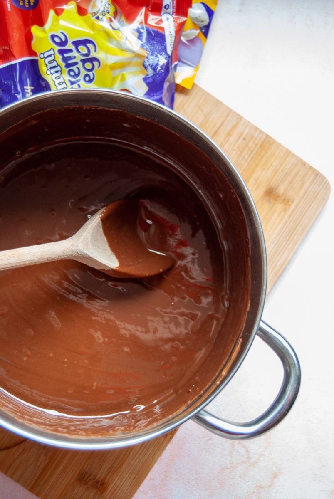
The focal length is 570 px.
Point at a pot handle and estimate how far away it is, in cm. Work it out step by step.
Location: (276, 404)
Edges: (231, 438), (293, 351)
Size in pixels = sqrt((293 - 231)^2 + (438 - 351)^2) = 107 px
Actual size ≈ 6.9 cm
Depth = focal length * actual size / size in pixels = 570 * 6.9 / 107 = 36.8 cm
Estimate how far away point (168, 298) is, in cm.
41.4
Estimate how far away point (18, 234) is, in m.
0.402
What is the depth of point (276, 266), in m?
0.435
